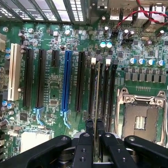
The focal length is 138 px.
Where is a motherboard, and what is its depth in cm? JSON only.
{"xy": [52, 80], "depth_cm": 21.7}
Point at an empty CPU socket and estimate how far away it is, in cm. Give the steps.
Pixel: (140, 121)
Endpoints: (124, 121), (156, 124)
Span in pixels = √((156 - 124)² + (124 - 121)²) = 32 px
True span ≈ 4.8 cm
Depth = focal length · true span / span in pixels = 138 · 4.8 / 32 = 20.7 cm
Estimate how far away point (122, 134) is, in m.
0.209
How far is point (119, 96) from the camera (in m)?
0.209
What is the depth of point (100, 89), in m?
0.209
